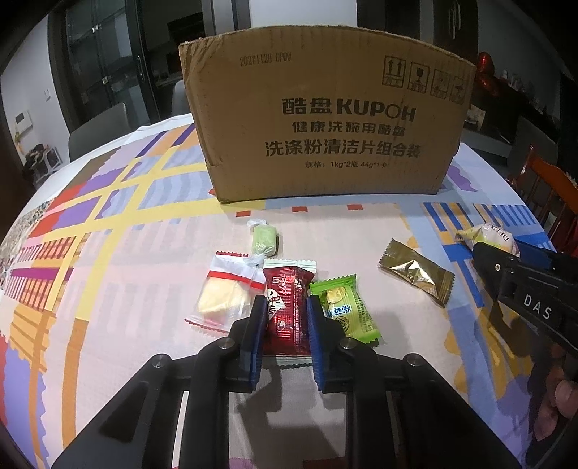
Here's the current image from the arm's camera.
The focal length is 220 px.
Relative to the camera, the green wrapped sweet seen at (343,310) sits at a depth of 116 mm.
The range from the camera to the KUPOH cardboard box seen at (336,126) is 145 mm.
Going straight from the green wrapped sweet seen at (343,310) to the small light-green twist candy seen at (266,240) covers 75 mm.
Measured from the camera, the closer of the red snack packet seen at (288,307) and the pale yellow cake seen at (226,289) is the red snack packet.
